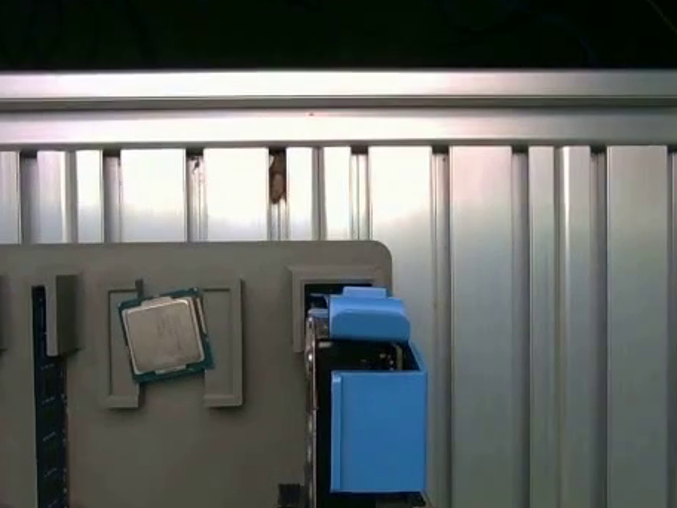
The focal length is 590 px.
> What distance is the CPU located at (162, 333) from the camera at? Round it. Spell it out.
Twenty-six centimetres.
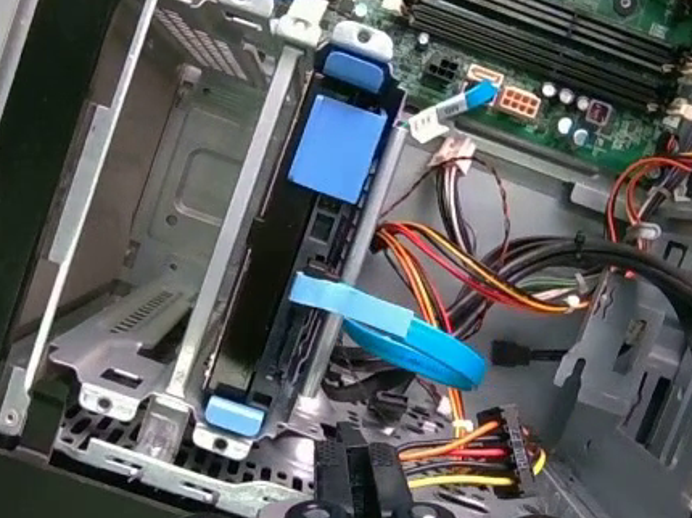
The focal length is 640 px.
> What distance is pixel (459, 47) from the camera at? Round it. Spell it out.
Thirty-one centimetres.
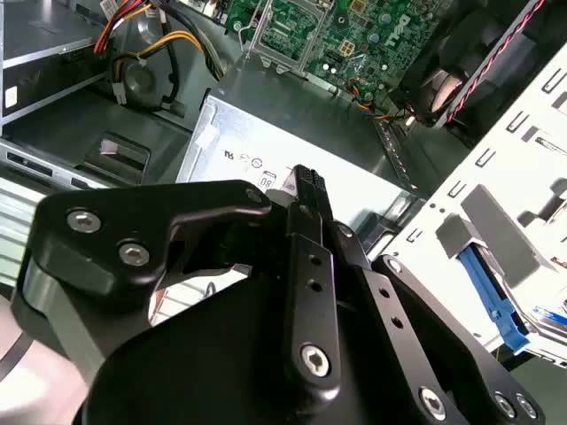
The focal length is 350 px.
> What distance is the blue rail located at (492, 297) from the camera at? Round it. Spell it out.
Thirty-three centimetres.
